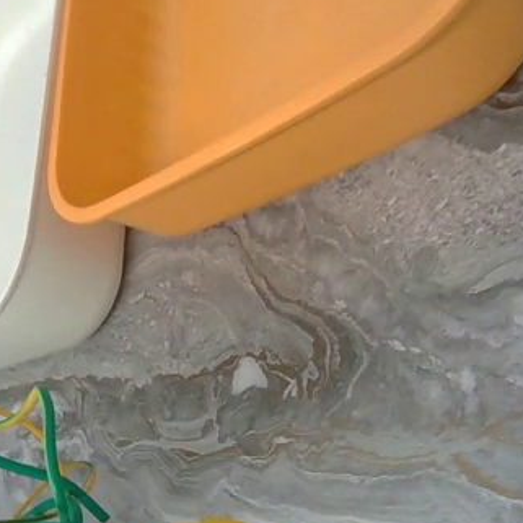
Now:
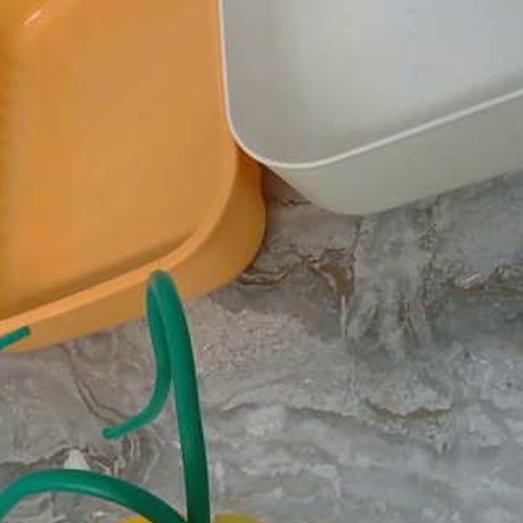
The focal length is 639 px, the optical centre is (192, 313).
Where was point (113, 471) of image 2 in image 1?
[300, 384]
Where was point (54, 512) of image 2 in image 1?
[221, 436]
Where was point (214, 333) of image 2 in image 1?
[453, 184]
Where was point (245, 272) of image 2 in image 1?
[503, 91]
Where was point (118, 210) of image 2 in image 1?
[302, 44]
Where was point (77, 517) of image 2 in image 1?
[251, 444]
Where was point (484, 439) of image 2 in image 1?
out of view
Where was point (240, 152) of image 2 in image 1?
out of view
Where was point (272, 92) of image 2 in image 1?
out of view
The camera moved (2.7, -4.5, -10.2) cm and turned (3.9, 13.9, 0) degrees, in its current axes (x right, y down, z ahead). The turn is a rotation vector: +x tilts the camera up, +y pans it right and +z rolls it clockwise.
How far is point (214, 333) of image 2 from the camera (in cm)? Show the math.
Same point in image 1: (453, 184)
Lens distortion: small
With the camera's turn undone = (453, 184) rotated by (-3.9, -13.9, 0) degrees = (284, 236)
Disparity in y = 236 - 333 = -97 px
Pixels from centre = 236 - 313 = -77 px
Depth = (focal length * move down - pixels from centre * move ahead) / disparity = (639 * (-4.5) - (-77) * (-10.2)) / (-97) = (-2875.5 - 785.4) / (-97) = -3660.9 / (-97) = 37.7 cm
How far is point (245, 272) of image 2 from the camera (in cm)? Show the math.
Same point in image 1: (503, 91)
Lens distortion: small
With the camera's turn undone = (503, 91) rotated by (-3.9, -13.9, 0) degrees = (324, 154)
Disparity in y = 154 - 272 = -118 px
Pixels from centre = 154 - 313 = -159 px
Depth = (focal length * move down - pixels from centre * move ahead) / disparity = (639 * (-4.5) - (-159) * (-10.2)) / (-118) = (-2875.5 - 1621.8) / (-118) = -4497.3 / (-118) = 38.1 cm
